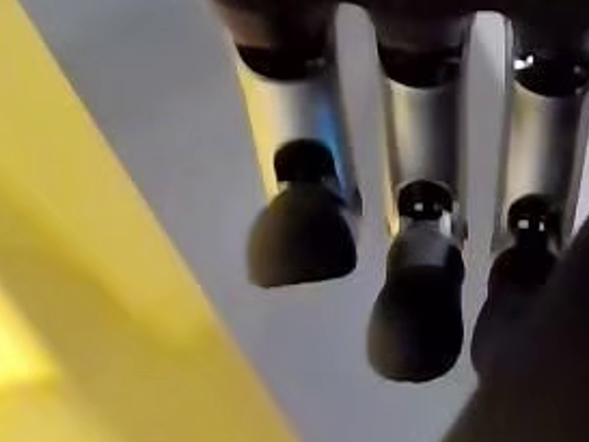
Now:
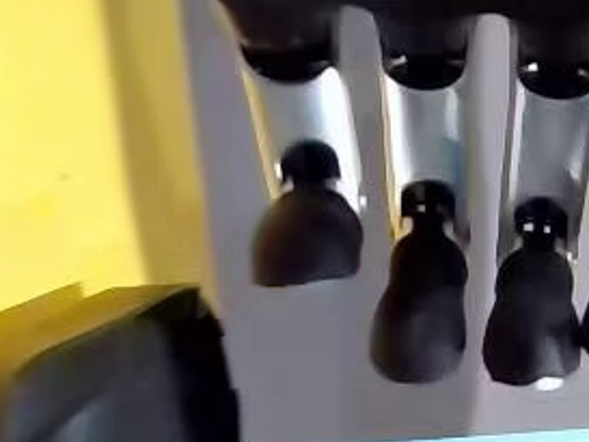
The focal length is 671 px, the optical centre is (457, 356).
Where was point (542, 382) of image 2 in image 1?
moved
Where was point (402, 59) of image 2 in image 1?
on the gripper
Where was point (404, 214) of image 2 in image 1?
on the gripper
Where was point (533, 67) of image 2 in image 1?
on the gripper
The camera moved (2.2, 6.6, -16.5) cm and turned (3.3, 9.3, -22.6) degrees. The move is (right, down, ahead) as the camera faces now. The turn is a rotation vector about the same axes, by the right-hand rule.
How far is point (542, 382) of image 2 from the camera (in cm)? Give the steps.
Match in image 1: it moved, so can't triangulate
Depth ≈ 12.2 cm
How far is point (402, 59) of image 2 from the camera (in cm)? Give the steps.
Match in image 1: it moves with the camera, so can't triangulate
Depth ≈ 12.0 cm
